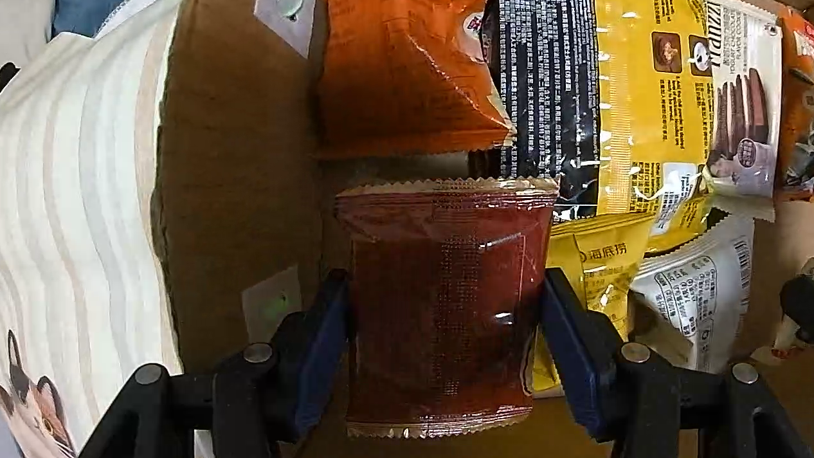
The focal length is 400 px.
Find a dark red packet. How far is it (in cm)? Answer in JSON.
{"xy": [446, 256], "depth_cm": 10.2}
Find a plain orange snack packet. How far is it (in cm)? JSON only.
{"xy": [407, 82], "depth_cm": 13.6}
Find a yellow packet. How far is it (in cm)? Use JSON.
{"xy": [650, 9], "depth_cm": 14.3}
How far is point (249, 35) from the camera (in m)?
0.10
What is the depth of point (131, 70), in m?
0.16
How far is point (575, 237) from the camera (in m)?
0.14
